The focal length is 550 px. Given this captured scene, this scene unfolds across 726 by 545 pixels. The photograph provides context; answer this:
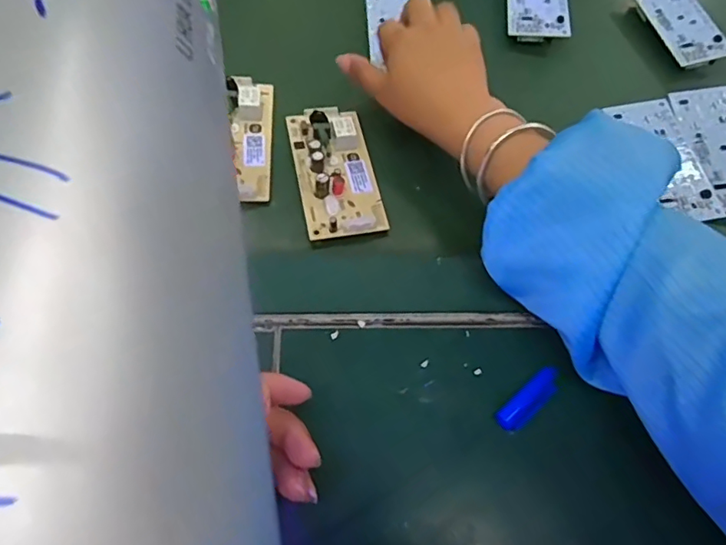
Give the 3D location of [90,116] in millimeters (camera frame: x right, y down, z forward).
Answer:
(-61, -35, 128)

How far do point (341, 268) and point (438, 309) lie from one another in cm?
6.9

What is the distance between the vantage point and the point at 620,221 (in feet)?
0.89

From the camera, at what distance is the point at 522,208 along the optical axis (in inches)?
11.72

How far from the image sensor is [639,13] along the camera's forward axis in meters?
0.49

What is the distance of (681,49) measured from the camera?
1.531 feet

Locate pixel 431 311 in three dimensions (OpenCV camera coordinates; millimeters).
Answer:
(45, 24, 352)

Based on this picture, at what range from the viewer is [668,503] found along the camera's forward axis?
339 millimetres

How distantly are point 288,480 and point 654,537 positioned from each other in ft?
0.80

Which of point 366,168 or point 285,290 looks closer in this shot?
point 285,290

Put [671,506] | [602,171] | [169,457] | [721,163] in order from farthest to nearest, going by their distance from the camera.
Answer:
[721,163], [671,506], [602,171], [169,457]

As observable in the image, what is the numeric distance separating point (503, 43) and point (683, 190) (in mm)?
207

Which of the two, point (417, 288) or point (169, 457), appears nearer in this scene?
point (169, 457)

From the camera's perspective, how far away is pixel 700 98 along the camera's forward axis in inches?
16.81

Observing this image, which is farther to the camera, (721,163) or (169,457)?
(721,163)

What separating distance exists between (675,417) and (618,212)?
0.11 metres

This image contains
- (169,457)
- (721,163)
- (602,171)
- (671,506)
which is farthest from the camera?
(721,163)

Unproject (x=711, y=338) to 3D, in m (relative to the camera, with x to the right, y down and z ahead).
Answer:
(0.165, 0.031, 0.246)

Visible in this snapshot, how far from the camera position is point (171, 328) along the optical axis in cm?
11.3

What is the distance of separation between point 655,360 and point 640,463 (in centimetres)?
11.7

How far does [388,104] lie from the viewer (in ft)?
1.28

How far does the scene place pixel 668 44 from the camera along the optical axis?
0.47 m
